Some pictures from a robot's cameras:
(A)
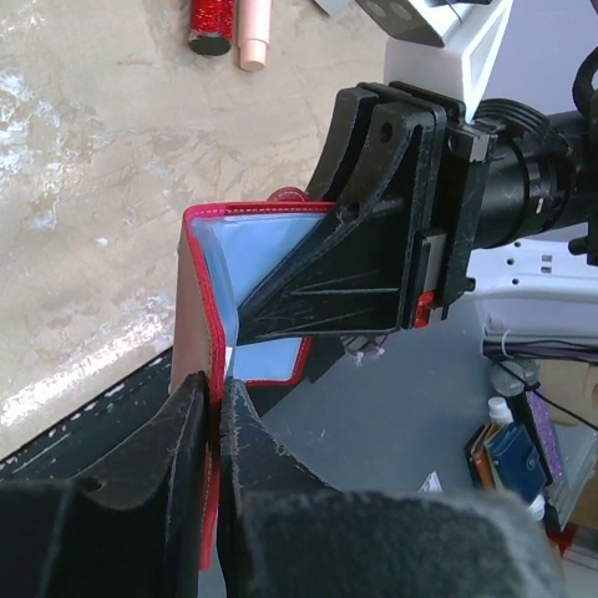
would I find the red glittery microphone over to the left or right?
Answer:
left
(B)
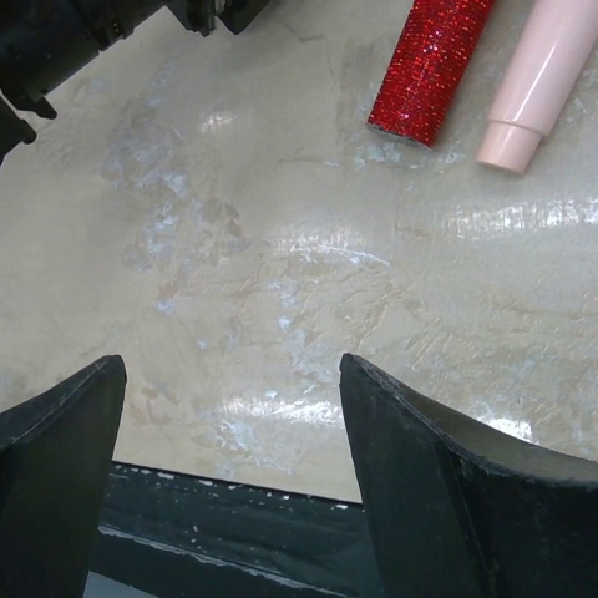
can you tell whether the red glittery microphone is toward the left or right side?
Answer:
right
